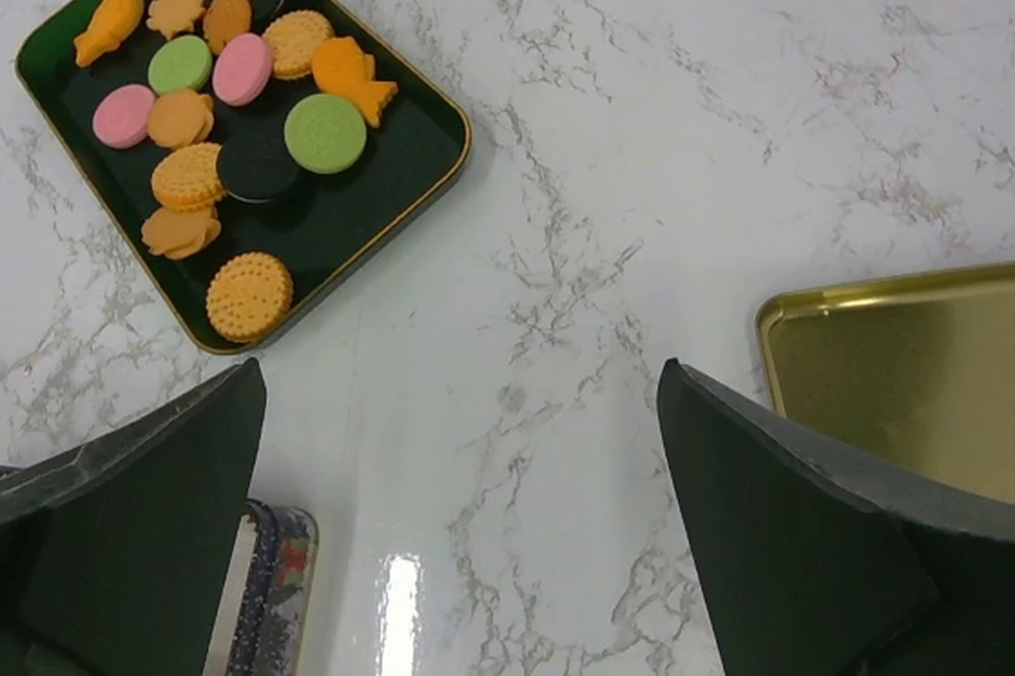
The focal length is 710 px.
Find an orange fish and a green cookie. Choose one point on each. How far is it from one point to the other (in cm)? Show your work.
Orange fish: at (343, 67), depth: about 40.4 cm
Green cookie: at (327, 125), depth: about 38.7 cm
Gap across the image: about 3.7 cm
Depth gap = 40.4 - 38.7 = 1.7 cm
Straight-line distance = sqrt(gap across the image^2 + depth gap^2) = sqrt(3.7^2 + 1.7^2) = 4.1 cm
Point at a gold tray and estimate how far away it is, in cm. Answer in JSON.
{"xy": [923, 370], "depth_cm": 28.9}
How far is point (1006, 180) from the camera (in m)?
0.313
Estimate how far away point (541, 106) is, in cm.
38.7
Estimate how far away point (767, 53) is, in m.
0.366
